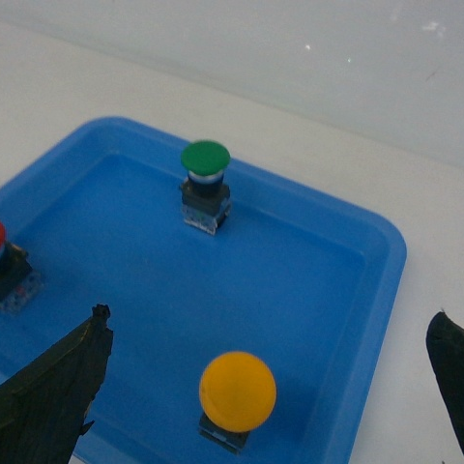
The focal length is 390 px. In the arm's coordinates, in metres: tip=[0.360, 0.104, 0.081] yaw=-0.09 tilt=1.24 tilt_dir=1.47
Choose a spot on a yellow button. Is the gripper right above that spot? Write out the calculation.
Yellow button: pixel (237, 391)
Going straight down, the gripper lands at: (244, 437)
Offset right in the picture ≈ -0.004 m
Offset up in the picture ≈ 0.020 m
Picture right, in the arm's axes = (cos(yaw), sin(yaw)) = (cos(-0.09), sin(-0.09)) = (0.996, -0.090)
Picture up, in the arm's axes = (-sin(yaw), cos(yaw)) = (0.090, 0.996)
Move = offset right · picture right + offset up · picture up = -0.004 · (0.996, -0.090) + 0.020 · (0.090, 0.996) = (-0.002, 0.020) m
Goal = tip + move = (0.360, 0.104) + (-0.002, 0.020) = (0.358, 0.124) m
Length of the move = √((-0.002)² + 0.020²) = 0.02010 m
Lined up (within 0.02 m)? 0.02010 ≥ 0.02, so no
